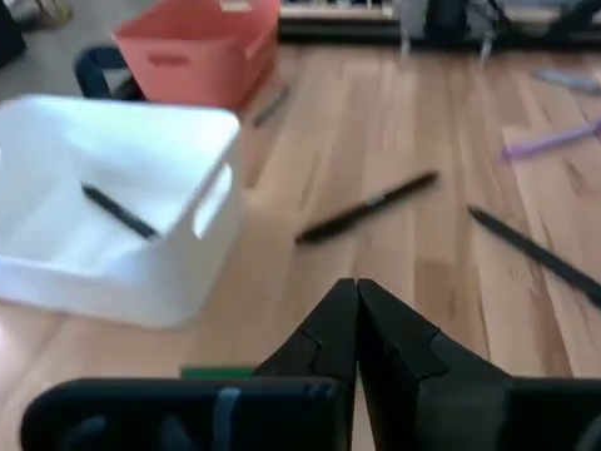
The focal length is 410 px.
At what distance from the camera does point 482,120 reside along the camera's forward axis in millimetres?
418

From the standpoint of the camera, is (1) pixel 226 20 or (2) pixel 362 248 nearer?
(2) pixel 362 248

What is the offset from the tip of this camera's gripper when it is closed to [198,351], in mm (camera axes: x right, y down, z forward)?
(-79, 58, 144)

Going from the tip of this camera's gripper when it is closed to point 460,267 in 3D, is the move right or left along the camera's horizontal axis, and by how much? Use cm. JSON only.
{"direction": "right", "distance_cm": 9.7}

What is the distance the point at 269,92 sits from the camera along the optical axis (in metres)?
0.496

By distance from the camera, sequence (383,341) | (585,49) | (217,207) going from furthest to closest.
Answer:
(585,49) > (217,207) > (383,341)

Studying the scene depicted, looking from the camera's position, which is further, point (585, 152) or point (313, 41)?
point (313, 41)

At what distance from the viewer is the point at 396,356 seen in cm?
6.6

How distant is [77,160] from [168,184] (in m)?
0.086

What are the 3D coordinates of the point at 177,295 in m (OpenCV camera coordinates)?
(-0.074, 0.042, 0.248)

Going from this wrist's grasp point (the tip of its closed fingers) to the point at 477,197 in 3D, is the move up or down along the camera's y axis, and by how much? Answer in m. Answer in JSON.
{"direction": "up", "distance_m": 0.044}

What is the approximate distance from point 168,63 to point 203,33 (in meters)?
0.185

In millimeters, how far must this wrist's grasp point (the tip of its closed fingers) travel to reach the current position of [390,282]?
177

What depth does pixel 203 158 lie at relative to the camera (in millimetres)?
331

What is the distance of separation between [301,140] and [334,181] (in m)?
0.075

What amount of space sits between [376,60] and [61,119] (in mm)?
383

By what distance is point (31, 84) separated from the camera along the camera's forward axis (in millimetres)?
2632

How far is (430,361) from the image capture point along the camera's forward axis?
61 mm

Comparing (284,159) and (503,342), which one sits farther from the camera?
(284,159)

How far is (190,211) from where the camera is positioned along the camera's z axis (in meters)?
0.237

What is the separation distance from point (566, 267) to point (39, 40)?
3.915 metres

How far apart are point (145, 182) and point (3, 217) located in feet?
0.358

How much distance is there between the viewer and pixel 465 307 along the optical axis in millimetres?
258

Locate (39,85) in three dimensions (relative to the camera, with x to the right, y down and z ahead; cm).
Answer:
(-162.1, -86.9, 260.9)

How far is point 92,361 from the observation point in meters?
0.254

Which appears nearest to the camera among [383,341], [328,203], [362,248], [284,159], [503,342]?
[383,341]

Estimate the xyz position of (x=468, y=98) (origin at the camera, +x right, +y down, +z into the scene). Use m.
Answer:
(0.193, -0.145, 0.453)
